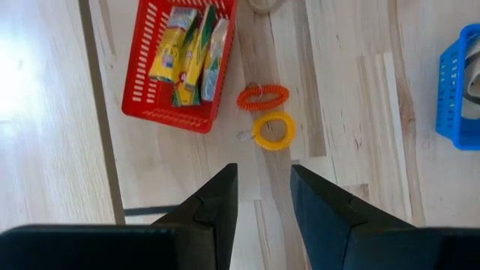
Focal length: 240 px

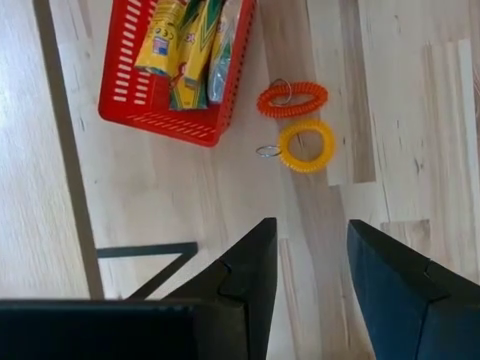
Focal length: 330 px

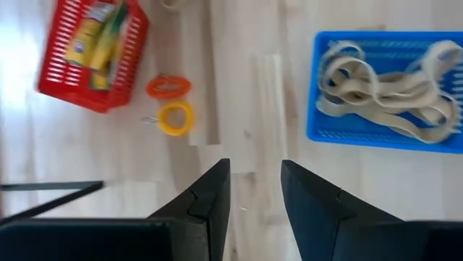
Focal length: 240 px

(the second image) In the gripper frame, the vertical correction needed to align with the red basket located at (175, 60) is 5.9 centimeters up.
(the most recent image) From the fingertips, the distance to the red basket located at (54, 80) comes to 34.6 centimeters.
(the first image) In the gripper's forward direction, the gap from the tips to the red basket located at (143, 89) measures 21.3 centimeters.
